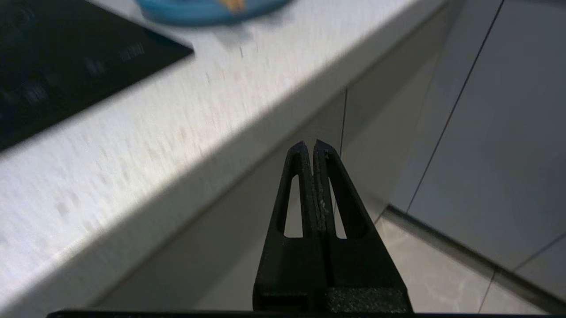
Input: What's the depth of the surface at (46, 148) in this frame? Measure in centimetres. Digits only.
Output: 17.9
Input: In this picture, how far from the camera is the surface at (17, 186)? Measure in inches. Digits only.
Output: 6.4
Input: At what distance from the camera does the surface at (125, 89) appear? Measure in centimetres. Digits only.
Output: 21.3
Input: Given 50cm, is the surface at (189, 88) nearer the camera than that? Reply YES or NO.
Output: YES
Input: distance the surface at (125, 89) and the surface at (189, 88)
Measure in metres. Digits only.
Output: 0.048
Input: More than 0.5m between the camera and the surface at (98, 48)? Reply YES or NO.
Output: NO
